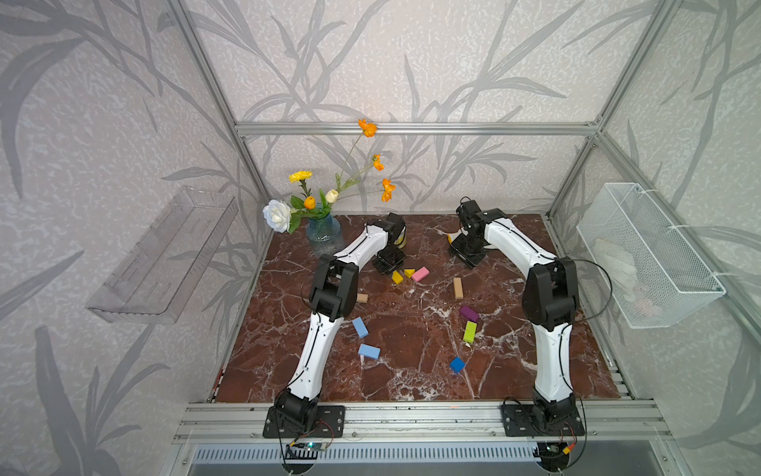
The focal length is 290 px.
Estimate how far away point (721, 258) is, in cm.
62.2
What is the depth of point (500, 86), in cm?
88.2
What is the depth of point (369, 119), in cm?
95.9
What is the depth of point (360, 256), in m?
0.681
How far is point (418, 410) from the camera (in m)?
0.784
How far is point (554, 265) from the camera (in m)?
0.588
